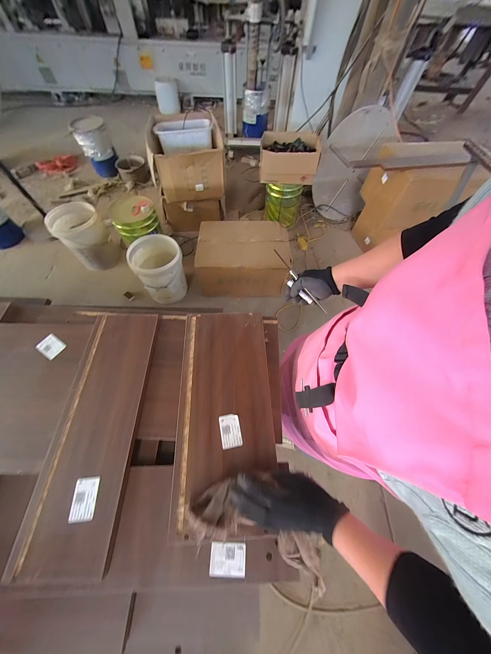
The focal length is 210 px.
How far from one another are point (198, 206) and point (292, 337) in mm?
1212

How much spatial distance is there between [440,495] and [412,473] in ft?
0.061

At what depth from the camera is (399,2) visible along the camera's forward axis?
140.8cm

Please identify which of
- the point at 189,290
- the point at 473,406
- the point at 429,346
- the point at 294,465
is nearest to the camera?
the point at 473,406

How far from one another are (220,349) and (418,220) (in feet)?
5.815

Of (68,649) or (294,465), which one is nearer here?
(68,649)

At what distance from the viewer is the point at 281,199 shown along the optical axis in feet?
5.182

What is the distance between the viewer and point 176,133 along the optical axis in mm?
1427

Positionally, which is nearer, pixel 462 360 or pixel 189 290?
pixel 462 360

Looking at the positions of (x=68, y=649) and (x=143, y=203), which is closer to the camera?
(x=68, y=649)

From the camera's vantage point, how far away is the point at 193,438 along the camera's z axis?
1.397 feet

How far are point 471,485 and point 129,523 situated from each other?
1.612 ft

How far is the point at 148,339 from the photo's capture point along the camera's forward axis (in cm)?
53.3

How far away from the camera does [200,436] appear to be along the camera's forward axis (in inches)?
16.81

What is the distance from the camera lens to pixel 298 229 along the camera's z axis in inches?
72.76

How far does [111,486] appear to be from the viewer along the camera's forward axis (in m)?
0.397

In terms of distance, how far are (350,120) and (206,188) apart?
1105mm

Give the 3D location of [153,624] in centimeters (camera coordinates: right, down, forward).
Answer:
(-14.7, 47.6, 33.7)

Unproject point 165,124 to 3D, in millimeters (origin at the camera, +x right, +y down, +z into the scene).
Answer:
(-560, -1408, 1471)

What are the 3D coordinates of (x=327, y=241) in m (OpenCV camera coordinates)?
(0.689, -0.721, 1.783)

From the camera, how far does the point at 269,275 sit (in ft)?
4.466

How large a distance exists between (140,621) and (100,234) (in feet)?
6.146

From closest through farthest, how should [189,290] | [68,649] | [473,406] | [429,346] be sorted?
[473,406]
[429,346]
[68,649]
[189,290]
